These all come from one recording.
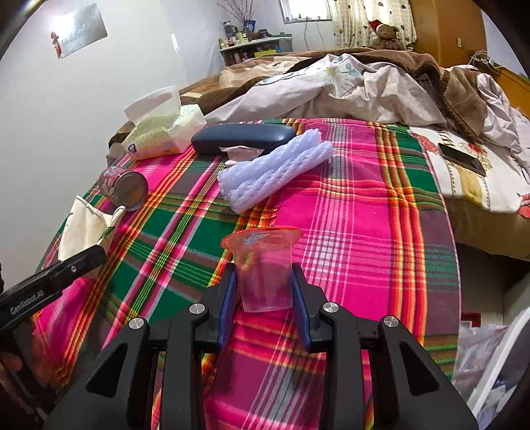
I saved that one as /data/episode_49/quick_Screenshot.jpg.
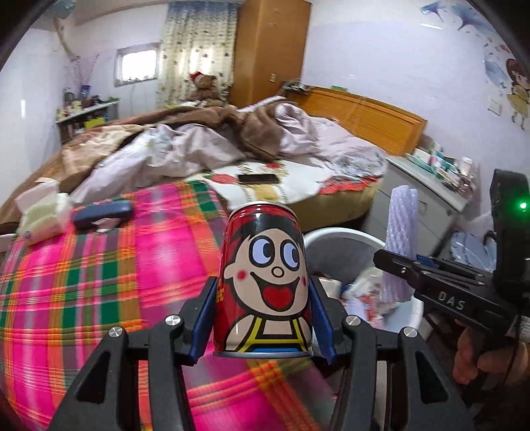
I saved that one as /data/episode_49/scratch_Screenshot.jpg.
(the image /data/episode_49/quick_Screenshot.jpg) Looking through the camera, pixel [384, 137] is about 213 mm away.
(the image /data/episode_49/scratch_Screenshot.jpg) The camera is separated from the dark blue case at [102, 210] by 300 mm.
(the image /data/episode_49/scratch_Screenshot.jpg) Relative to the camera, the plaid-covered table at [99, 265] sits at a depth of 242 mm.
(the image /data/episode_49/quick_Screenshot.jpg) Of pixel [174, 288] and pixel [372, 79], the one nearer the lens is pixel [174, 288].
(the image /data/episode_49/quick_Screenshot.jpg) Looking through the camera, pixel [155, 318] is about 133 mm away.
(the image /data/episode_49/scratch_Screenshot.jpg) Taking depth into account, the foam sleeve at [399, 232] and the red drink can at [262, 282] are 151 mm apart.
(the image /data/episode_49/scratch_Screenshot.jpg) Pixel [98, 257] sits 252 mm from the camera.
